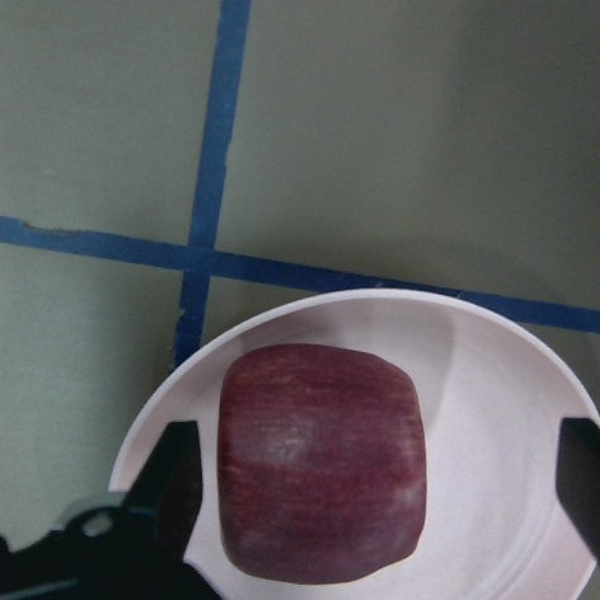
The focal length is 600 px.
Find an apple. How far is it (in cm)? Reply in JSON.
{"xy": [322, 444], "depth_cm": 16.4}
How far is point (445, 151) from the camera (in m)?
0.21
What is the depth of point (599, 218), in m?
0.23
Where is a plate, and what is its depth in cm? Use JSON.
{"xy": [500, 539], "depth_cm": 25.9}
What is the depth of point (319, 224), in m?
0.22
